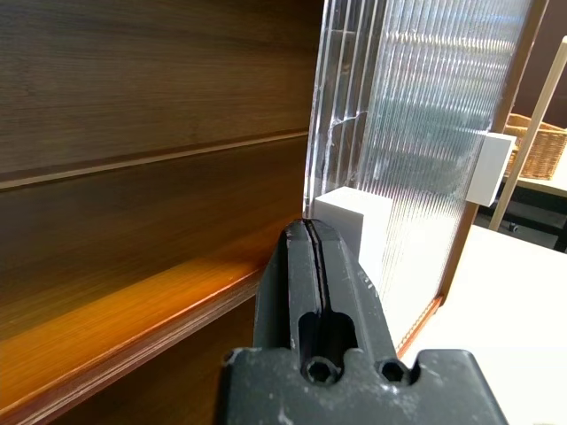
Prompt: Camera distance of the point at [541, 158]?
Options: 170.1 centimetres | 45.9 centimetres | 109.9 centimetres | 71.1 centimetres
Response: 109.9 centimetres

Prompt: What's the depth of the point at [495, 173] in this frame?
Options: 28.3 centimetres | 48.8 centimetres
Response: 28.3 centimetres

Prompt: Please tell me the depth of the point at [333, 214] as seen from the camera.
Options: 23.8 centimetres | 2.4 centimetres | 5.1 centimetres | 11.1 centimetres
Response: 11.1 centimetres

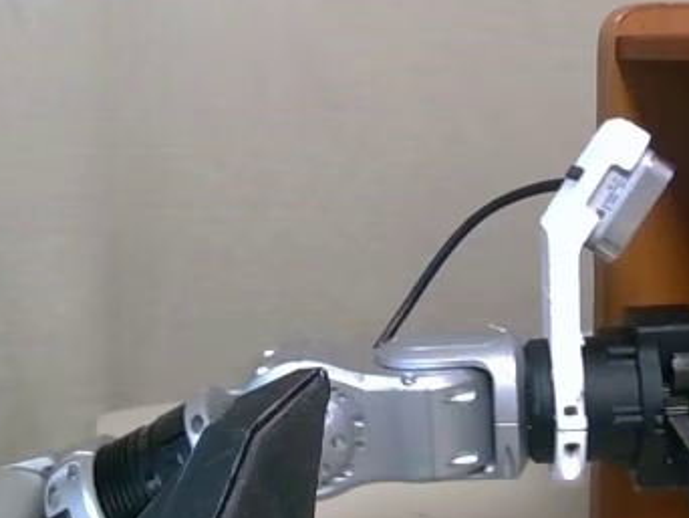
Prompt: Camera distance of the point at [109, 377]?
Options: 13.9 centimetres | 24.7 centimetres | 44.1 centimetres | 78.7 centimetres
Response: 78.7 centimetres

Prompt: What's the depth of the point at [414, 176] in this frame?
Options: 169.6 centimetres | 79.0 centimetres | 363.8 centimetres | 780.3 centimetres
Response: 79.0 centimetres

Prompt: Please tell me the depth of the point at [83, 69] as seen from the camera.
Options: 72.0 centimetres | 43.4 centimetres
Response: 72.0 centimetres

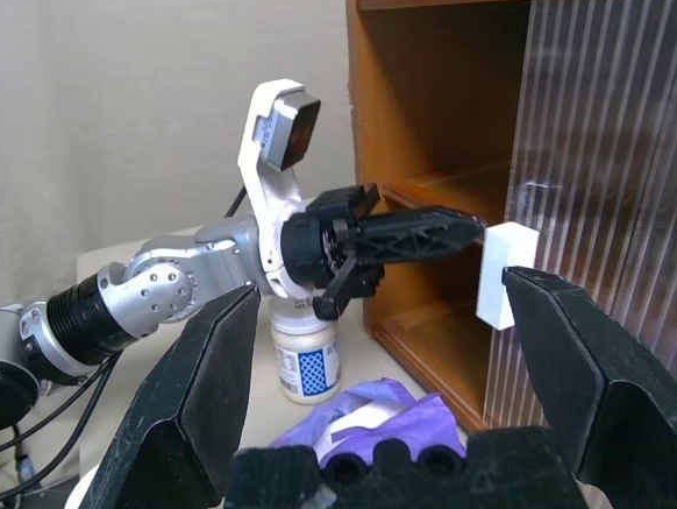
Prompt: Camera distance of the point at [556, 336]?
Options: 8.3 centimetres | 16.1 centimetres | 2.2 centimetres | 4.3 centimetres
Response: 8.3 centimetres

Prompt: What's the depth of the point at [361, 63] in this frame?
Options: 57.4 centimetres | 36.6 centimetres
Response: 36.6 centimetres

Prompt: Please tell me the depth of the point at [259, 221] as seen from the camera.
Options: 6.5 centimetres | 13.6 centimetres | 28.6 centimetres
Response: 28.6 centimetres

